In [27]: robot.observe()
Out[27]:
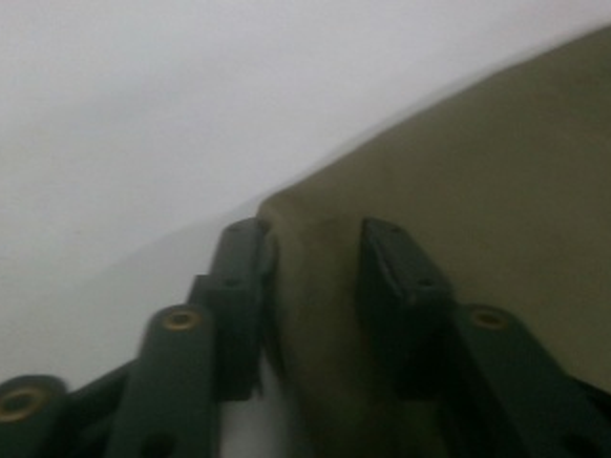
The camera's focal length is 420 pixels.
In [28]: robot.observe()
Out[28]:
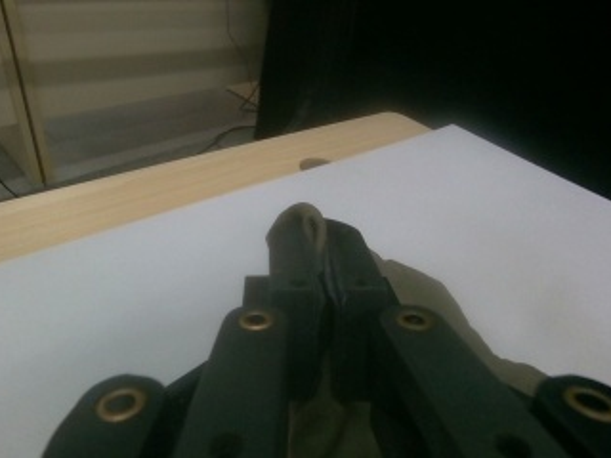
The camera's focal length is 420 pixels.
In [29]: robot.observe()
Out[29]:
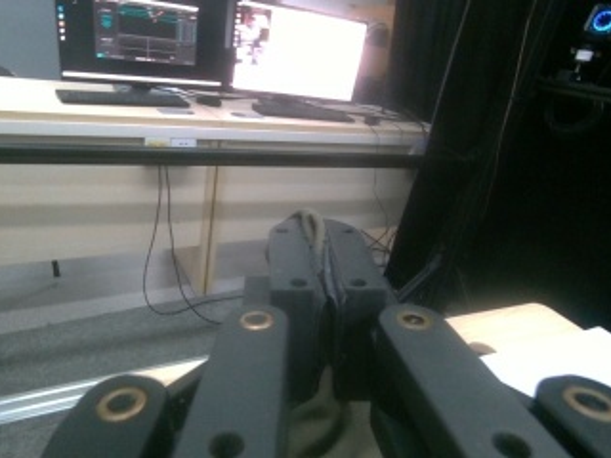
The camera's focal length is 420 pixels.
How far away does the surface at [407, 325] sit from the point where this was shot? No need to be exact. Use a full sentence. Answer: The depth of the surface at [407, 325] is 73 mm.
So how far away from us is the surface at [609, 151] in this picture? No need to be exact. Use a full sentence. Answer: The distance from the camera to the surface at [609, 151] is 1368 mm.
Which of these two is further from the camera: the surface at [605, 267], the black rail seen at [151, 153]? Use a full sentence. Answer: Between the black rail seen at [151, 153] and the surface at [605, 267], the one that lies farther from the camera is the surface at [605, 267].
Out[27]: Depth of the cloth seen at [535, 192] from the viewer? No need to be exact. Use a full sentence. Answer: Looking through the camera, the cloth seen at [535, 192] is about 130 mm away.
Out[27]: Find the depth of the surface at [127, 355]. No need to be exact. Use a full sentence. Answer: The camera sees the surface at [127, 355] at a depth of 95 mm.
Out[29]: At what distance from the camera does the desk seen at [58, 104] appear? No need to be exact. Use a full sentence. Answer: The estimated depth of the desk seen at [58, 104] from the camera is 1201 mm.
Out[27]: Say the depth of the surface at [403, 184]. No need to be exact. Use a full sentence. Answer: The range from the camera to the surface at [403, 184] is 119 mm.
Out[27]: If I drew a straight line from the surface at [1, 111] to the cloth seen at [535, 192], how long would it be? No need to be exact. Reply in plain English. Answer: Straight-line distance, the surface at [1, 111] to the cloth seen at [535, 192]: 162 mm.
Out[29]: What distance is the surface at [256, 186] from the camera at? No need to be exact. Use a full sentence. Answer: The surface at [256, 186] is at a depth of 1602 mm.
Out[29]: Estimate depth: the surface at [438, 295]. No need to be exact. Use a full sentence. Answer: The surface at [438, 295] has a depth from the camera of 1745 mm.
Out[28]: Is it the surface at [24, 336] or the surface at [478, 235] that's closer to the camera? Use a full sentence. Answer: Of the surface at [24, 336] and the surface at [478, 235], the shallower in depth is the surface at [24, 336].
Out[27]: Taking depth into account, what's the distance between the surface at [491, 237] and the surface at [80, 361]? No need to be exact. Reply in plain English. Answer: Straight-line distance, the surface at [491, 237] to the surface at [80, 361]: 108 mm.
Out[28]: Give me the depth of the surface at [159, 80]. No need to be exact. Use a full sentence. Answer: From the lens, the surface at [159, 80] is about 1467 mm away.
